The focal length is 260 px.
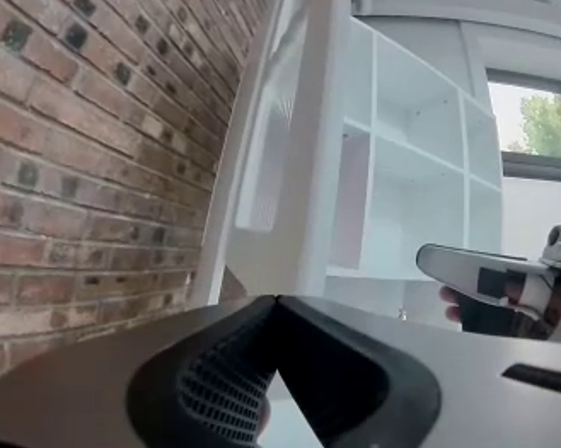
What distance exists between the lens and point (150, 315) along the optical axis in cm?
63.1

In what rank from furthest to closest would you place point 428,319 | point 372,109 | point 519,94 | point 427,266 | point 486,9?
point 519,94, point 486,9, point 428,319, point 372,109, point 427,266

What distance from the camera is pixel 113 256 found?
491 millimetres

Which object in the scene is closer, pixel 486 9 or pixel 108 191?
pixel 108 191

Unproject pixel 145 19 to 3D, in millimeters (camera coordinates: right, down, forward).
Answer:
(-294, -417, 395)

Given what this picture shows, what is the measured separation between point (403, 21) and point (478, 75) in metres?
0.59

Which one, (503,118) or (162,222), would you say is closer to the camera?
(162,222)

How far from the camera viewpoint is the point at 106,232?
0.46 meters

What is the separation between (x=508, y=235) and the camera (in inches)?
51.39

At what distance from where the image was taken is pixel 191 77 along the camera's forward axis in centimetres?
59.2

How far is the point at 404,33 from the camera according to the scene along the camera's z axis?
1.19m

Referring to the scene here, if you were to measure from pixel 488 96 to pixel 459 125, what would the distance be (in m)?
0.69

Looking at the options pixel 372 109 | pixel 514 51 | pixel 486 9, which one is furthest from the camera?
pixel 514 51

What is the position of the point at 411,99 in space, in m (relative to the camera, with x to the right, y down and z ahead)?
(0.506, -0.455, 0.831)

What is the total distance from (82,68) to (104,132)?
12.2cm

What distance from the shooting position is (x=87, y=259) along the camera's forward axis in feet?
1.41

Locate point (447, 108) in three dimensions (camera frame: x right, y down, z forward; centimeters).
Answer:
(60.4, -38.9, 75.4)

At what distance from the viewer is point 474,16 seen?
39.29 inches

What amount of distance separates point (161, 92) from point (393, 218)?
83.0 cm

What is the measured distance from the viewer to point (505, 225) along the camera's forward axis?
1.31 meters

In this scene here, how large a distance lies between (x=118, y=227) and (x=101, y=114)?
0.748ft

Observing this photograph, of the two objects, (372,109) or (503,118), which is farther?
(503,118)

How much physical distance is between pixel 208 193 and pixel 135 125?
347 mm
